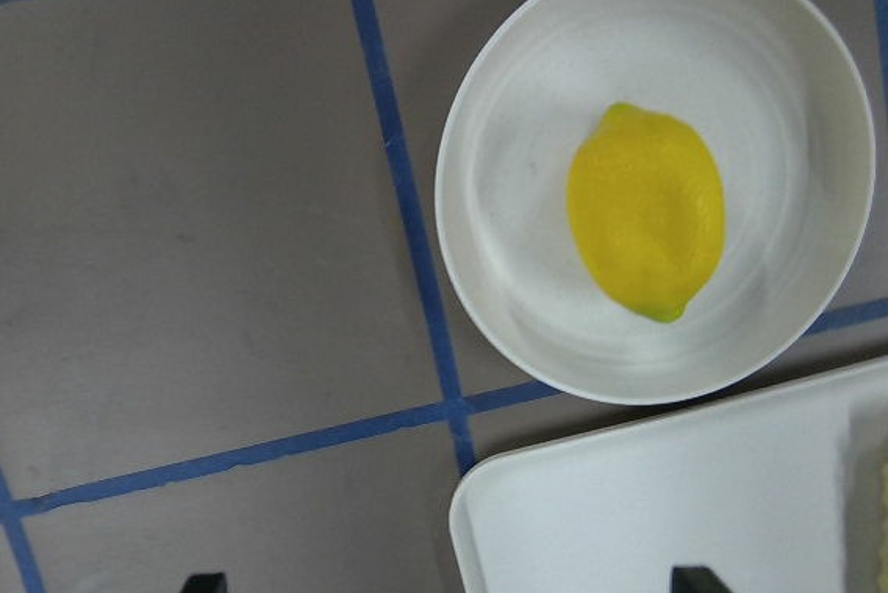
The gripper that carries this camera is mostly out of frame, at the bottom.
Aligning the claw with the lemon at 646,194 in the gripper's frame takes 3.5in right and 3.7in up.
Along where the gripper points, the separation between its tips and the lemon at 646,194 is 5.6in.
